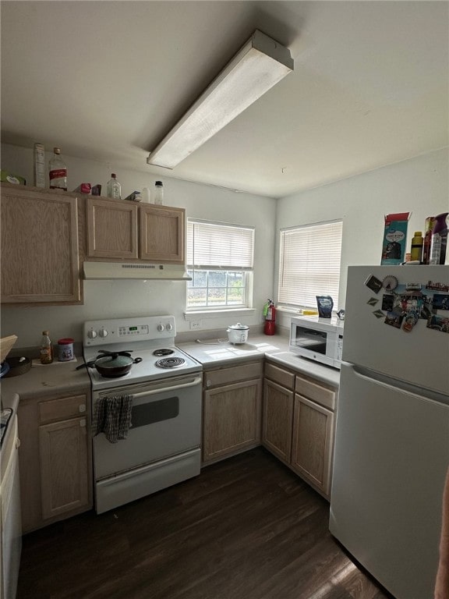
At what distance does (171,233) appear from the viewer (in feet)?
7.30

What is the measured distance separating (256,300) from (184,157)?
1742 millimetres

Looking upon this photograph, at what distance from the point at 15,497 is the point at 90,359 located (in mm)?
930

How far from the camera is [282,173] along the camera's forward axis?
7.66ft

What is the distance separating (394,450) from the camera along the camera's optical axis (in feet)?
4.25

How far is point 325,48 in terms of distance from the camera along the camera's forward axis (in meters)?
1.05

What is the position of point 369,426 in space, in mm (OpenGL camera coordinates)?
(746, -653, -1403)

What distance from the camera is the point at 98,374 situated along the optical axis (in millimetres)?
1809

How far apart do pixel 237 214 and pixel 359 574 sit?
113 inches

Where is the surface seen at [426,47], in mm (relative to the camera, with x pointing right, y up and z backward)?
(757, 940, -1018)

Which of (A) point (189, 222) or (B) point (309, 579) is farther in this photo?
(A) point (189, 222)

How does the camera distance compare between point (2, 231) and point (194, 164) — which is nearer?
point (2, 231)

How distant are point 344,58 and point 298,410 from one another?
205 cm

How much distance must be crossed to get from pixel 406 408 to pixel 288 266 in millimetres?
2027

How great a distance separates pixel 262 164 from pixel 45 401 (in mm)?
2206

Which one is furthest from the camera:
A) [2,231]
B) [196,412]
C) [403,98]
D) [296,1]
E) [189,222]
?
[189,222]

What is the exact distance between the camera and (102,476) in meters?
1.76

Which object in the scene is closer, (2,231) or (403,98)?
(403,98)

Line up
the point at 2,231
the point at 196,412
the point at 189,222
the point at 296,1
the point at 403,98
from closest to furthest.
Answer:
the point at 296,1
the point at 403,98
the point at 2,231
the point at 196,412
the point at 189,222

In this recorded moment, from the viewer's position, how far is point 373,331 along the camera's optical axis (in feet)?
4.50

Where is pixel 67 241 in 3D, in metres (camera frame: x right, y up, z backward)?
(-1.07, 0.39, -1.85)

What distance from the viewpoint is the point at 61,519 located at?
172cm

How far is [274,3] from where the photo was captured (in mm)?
877
